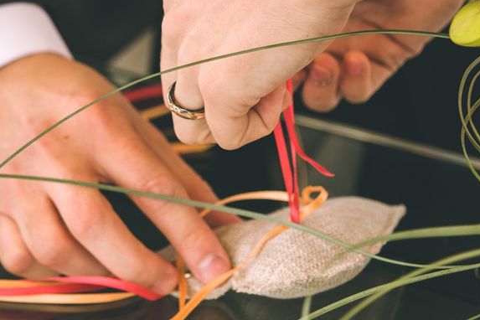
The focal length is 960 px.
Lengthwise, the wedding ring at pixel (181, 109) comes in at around 19 mm.
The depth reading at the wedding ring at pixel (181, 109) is 482 mm.
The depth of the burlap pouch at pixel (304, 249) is 474 mm.
